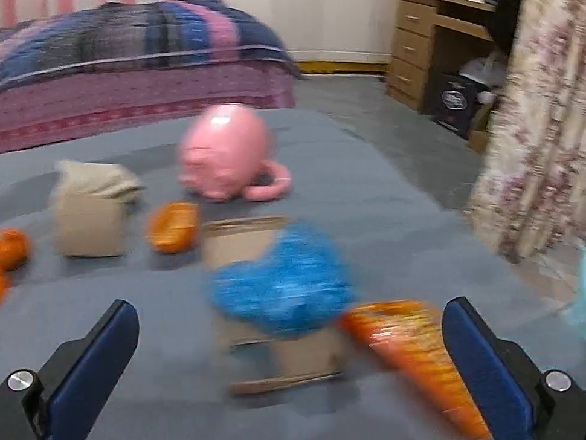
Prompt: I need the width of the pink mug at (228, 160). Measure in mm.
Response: 90 mm

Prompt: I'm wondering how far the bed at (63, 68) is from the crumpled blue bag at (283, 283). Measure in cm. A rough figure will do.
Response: 113 cm

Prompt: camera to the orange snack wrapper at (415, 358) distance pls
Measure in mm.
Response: 184 mm

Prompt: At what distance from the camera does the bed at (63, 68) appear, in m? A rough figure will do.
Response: 0.96 m

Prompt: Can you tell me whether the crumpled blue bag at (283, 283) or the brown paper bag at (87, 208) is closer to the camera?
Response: the crumpled blue bag

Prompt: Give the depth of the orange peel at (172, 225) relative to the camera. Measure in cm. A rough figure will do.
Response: 28 cm

